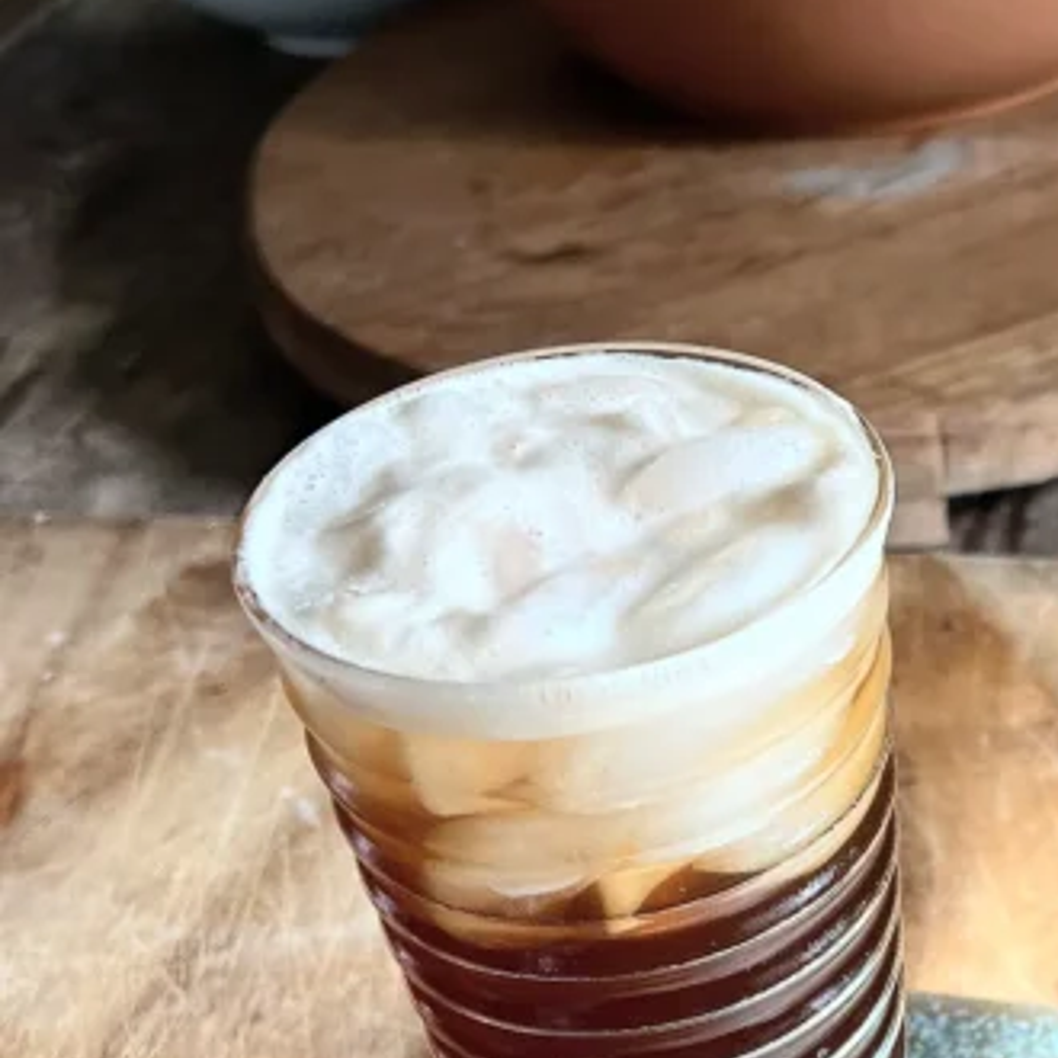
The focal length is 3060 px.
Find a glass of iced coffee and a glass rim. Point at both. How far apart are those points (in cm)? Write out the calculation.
Glass of iced coffee: at (633, 838), depth ≈ 39.9 cm
Glass rim: at (565, 681), depth ≈ 37.8 cm
Difference in the image plane ≈ 2.1 cm
Depth difference = 39.9 − 37.8 = 2.1 cm
Distance = √(difference in the image plane² + depth difference²) = √(2.1² + 2.1²) = 3.0 cm
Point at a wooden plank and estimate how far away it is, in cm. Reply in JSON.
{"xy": [867, 242], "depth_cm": 78.6}
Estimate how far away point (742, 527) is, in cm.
40.4
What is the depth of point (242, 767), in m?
0.629
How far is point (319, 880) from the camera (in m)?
0.598
